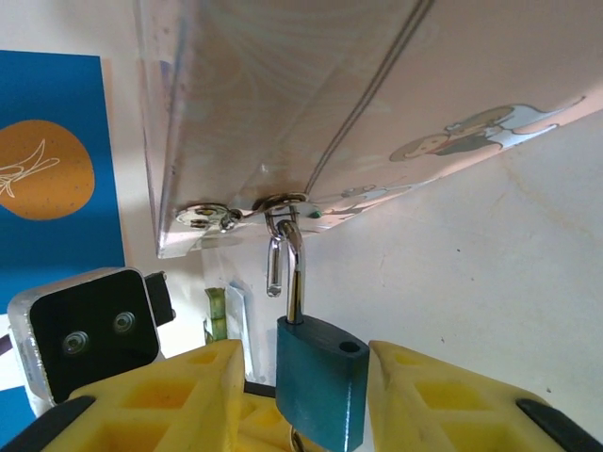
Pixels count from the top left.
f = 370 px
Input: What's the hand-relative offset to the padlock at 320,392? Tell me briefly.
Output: Go 4 millimeters to the right, 2 millimeters down and 9 millimeters back.
